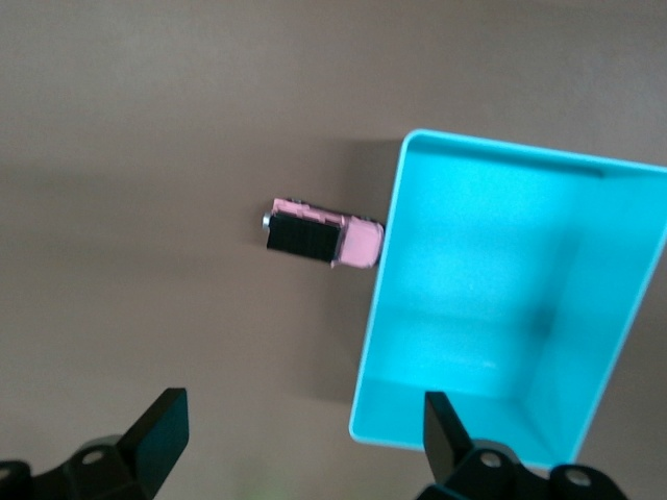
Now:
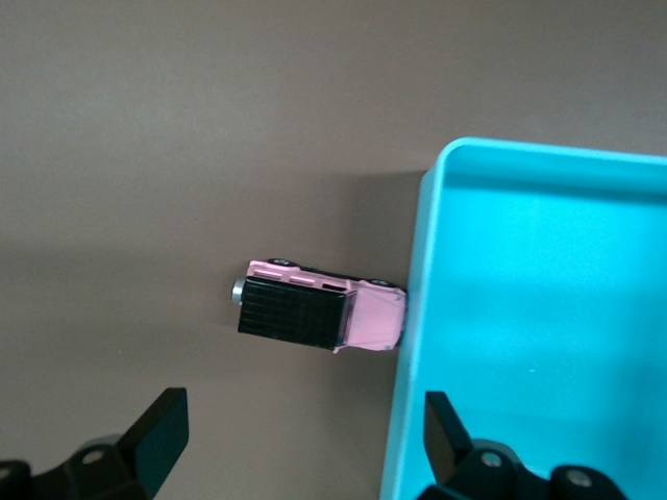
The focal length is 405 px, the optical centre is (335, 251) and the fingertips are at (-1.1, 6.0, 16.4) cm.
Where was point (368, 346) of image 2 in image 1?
[355, 263]
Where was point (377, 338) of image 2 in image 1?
[362, 257]
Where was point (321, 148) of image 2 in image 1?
[327, 118]
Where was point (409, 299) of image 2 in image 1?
[384, 231]
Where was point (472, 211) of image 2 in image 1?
[431, 174]
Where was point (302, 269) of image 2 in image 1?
[311, 207]
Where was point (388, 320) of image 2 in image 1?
[369, 245]
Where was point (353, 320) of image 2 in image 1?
[345, 245]
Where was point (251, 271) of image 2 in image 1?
[276, 207]
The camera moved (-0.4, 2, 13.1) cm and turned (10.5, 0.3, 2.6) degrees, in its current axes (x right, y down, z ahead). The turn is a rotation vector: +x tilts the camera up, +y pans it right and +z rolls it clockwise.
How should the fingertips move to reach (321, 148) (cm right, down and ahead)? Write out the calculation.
In image 1: (327, 118)
Lens distortion: small
Corrected for the turn = (327, 118) rotated by (-10.5, -0.3, -2.6) degrees = (321, 197)
Disparity in y = 197 − 148 = 49 px
Pixels from centre = 197 − 251 = -54 px
Depth = (focal length × move down − pixels from centre × move ahead) / disparity = (405 × 2 − (-54) × 13.1) / 49 = (810 − (-707.4)) / 49 = 1517.4 / 49 = 31.0 cm
Right of the camera = (x − centre x) × depth / focal length = (321 − 335) × 31.0 / 405 = -1.1 cm
Down from the camera = (y − centre y) × depth / focal length = (148 − 251) × 31.0 / 405 = -7.9 cm
From the fingertips = (right, down, depth) − fingertips = (-1.1, -7.9, 31.0) − (-1.1, 6.0, 16.4) = (0.0, -13.9, 14.6) cm
Between the fingers? no
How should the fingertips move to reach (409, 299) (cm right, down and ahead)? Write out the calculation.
In image 1: (384, 231)
Lens distortion: small
Corrected for the turn = (384, 231) rotated by (-10.5, -0.3, -2.6) degrees = (383, 303)
Disparity in x = 383 − 409 = -26 px
Pixels from centre = 383 − 335 = 48 px
Depth = (focal length × move right − pixels from centre × move ahead) / disparity = (405 × (-0.4) − 48 × 13.1) / (-26) = (-162 − 628.8) / (-26) = -790.8 / (-26) = 30.4 cm
Right of the camera = (x − centre x) × depth / focal length = (409 − 335) × 30.4 / 405 = 5.6 cm
Down from the camera = (y − centre y) × depth / focal length = (299 − 251) × 30.4 / 405 = 3.6 cm
From the fingertips = (right, down, depth) − fingertips = (5.6, 3.6, 30.4) − (-1.1, 6.0, 16.4) = (6.7, -2.4, 14.0) cm
Between the fingers? no
